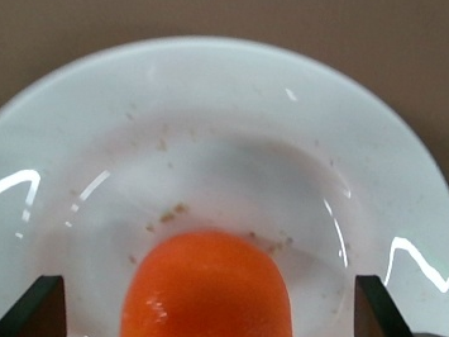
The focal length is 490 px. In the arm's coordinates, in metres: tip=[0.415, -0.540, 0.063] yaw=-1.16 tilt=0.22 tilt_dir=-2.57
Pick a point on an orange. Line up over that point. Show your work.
Orange: at (205, 330)
Going straight down, the gripper lands at: (212, 239)
Error right in the image ≈ -0.003 m
Error up in the image ≈ -0.018 m
Image right, in the arm's axes = (cos(yaw), sin(yaw)) = (cos(-1.16), sin(-1.16)) = (0.399, -0.917)
Image up, in the arm's axes = (-sin(yaw), cos(yaw)) = (0.917, 0.399)
Move = error right × image right + error up × image up = -0.003 × (0.399, -0.917) + (-0.018) × (0.917, 0.399) = (-0.018, -0.004) m
New position = tip + move = (0.415, -0.540) + (-0.018, -0.004) = (0.397, -0.544) m
Length of the move = √((-0.018)² + (-0.004)²) = 0.018 m
Lined up already (within 0.02 m)? 0.018 < 0.02, so yes
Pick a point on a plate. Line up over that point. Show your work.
Plate: at (152, 139)
Going straight down, the gripper lands at: (212, 239)
Error right in the image ≈ -0.026 m
Error up in the image ≈ 0.029 m
Image right, in the arm's axes = (cos(yaw), sin(yaw)) = (cos(-1.16), sin(-1.16)) = (0.399, -0.917)
Image up, in the arm's axes = (-sin(yaw), cos(yaw)) = (0.917, 0.399)
Move = error right × image right + error up × image up = -0.026 × (0.399, -0.917) + 0.029 × (0.917, 0.399) = (0.016, 0.035) m
New position = tip + move = (0.415, -0.540) + (0.016, 0.035) = (0.431, -0.505) m
Length of the move = √(0.016² + 0.035²) = 0.038 m
Lined up already (within 0.02 m)? 0.038 ≥ 0.02, so no
